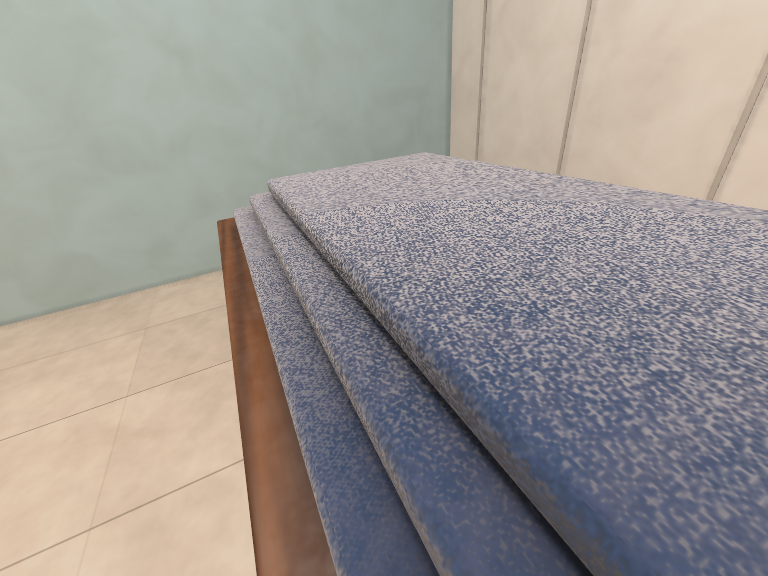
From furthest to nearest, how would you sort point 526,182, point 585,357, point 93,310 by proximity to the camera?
point 93,310
point 526,182
point 585,357

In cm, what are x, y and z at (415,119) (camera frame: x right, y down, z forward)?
(27.1, -145.0, 275.9)

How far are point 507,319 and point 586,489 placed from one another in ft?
0.483

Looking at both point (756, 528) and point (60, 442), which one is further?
point (60, 442)

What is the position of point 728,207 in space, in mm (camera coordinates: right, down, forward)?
(511, -119, 476)

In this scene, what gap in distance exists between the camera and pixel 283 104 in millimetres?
2284

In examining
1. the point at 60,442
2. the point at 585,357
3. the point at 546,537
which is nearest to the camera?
the point at 546,537

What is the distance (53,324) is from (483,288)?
2.850 metres

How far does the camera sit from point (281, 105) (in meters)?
2.282

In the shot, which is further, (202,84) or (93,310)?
(93,310)

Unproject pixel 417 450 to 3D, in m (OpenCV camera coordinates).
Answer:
(0.026, 0.124, 0.245)

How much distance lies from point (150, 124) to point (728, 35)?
2938 mm

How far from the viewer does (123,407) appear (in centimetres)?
142.1

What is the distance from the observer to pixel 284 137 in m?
2.376

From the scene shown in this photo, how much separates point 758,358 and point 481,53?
110.72 inches

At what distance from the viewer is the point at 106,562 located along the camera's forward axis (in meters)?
0.924

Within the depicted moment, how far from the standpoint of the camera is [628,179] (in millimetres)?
1750

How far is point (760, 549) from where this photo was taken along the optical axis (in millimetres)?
140

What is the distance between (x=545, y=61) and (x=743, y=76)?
98.5 centimetres

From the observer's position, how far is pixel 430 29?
2503mm

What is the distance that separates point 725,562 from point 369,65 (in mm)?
2919

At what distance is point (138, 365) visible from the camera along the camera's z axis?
1657 mm

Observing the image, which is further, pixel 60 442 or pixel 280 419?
pixel 60 442
